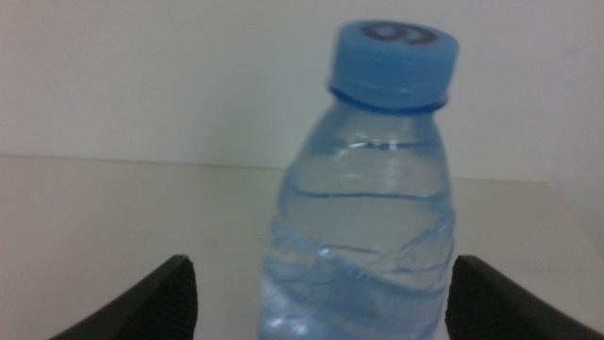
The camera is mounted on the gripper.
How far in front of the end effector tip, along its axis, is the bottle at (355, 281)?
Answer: 119mm
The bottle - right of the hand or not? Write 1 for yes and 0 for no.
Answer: 1
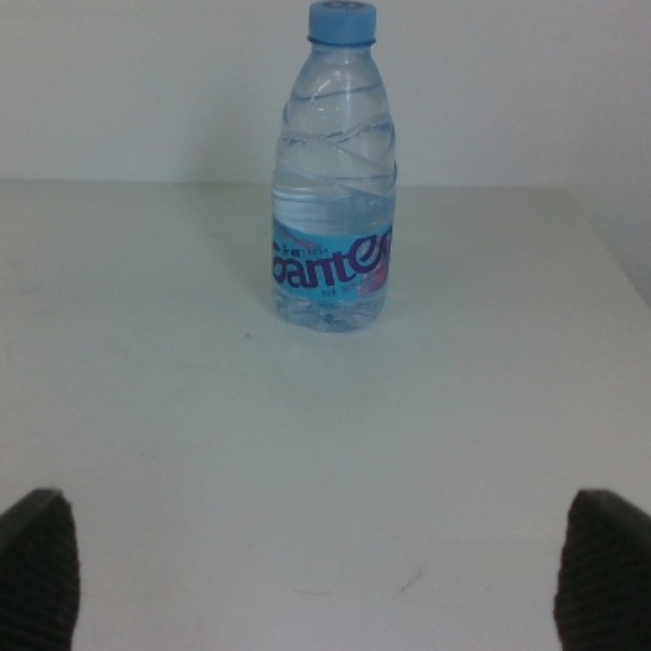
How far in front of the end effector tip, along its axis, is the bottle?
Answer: 310mm
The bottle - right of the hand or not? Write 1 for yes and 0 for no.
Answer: 1
